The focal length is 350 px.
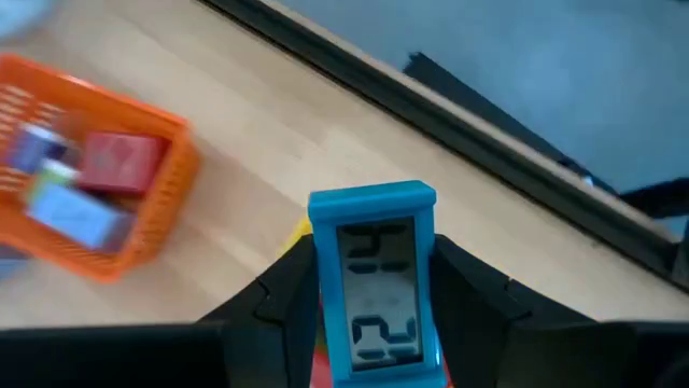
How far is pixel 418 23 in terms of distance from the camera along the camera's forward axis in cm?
102.9

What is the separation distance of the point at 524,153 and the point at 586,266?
0.094m

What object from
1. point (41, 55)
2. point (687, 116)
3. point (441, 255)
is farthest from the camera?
point (687, 116)

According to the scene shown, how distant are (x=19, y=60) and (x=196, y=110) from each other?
11.6 cm

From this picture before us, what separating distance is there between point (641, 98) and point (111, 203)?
1.256 meters

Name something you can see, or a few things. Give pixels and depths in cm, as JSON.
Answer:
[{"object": "small blue digital clock", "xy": [375, 281], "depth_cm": 9.6}]

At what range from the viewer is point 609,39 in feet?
3.307

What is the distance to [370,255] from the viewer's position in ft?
0.312

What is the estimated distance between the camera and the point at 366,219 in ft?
0.305

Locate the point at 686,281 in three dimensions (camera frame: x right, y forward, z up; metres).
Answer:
(0.228, 0.231, -0.060)

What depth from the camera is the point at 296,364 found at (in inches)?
2.77

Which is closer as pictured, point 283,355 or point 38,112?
point 283,355

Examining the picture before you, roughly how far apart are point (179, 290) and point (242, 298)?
22.9 centimetres

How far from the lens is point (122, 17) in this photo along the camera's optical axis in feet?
1.030

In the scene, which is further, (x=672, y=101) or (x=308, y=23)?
(x=672, y=101)

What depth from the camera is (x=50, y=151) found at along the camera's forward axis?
26.0 cm

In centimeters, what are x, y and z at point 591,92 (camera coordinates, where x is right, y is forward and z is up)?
(69.7, 97.0, 28.0)

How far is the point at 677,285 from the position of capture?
9.43 inches
